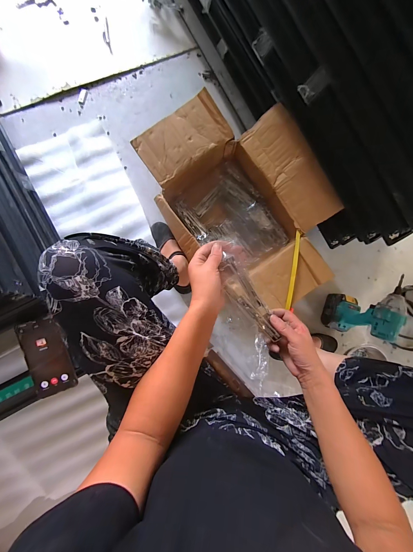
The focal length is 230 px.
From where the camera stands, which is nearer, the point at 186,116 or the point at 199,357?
the point at 199,357

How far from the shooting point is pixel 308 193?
0.672m

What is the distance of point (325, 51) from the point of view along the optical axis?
447 millimetres

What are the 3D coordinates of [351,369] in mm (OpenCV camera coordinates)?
(352, 227, 562)

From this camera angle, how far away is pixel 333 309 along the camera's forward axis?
0.811m

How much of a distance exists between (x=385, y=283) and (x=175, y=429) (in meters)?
0.918

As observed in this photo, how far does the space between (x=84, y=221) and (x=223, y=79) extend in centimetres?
67.4

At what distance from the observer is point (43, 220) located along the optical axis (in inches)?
24.58

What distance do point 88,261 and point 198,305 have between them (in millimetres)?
169

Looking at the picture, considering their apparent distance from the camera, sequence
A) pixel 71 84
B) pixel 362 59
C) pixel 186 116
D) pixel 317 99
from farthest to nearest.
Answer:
pixel 71 84
pixel 186 116
pixel 317 99
pixel 362 59

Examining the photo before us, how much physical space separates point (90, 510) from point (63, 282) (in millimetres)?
234

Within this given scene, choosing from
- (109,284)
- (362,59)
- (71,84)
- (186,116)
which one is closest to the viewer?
(109,284)

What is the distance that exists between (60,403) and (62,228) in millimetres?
580

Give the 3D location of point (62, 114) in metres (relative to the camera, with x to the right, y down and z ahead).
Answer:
(-0.489, -0.547, 0.784)

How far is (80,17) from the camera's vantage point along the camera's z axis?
2.636 ft

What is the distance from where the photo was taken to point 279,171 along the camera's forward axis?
2.238 ft

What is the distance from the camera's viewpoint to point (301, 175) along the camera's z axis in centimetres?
66.2

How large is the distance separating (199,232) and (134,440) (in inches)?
23.13

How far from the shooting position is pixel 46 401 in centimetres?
76.1

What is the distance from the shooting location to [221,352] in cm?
79.7

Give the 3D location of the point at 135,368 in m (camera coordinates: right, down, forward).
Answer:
(-0.107, 0.139, 0.350)

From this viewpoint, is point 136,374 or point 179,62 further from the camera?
point 179,62

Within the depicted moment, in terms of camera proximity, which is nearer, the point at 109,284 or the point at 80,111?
the point at 109,284
